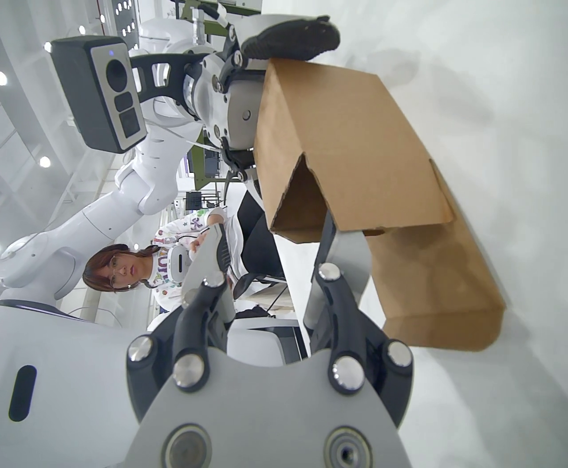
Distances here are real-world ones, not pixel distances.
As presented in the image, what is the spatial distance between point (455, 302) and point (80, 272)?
2.092 ft

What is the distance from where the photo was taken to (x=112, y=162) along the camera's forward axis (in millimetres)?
5441

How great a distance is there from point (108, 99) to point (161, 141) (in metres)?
0.221

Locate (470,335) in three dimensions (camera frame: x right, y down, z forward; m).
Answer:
(0.097, 0.056, 0.096)

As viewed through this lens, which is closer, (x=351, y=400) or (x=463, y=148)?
(x=351, y=400)

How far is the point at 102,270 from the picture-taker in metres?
0.765

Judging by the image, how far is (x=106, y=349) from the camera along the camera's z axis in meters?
0.337

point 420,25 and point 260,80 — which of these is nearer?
point 420,25

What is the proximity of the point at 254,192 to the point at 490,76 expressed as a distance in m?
0.164

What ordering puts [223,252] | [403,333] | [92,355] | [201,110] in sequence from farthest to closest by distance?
[92,355] → [201,110] → [403,333] → [223,252]

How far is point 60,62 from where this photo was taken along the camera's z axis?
10.5 centimetres

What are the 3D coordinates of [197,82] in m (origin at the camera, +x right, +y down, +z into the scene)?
(-0.067, -0.119, 0.174)

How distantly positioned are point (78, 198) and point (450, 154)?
21.029 feet

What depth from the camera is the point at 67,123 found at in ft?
13.867

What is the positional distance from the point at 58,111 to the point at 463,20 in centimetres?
639.4

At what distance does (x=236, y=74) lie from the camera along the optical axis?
13.7 cm

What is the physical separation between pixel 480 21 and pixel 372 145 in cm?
7.1

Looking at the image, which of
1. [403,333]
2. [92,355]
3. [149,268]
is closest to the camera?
[403,333]

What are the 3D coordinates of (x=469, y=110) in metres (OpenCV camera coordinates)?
(0.092, -0.054, 0.092)

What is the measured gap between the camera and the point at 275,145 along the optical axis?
0.127m

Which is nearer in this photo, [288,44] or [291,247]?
[288,44]

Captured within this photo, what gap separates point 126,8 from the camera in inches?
179.99

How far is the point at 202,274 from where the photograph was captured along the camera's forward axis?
0.093 metres
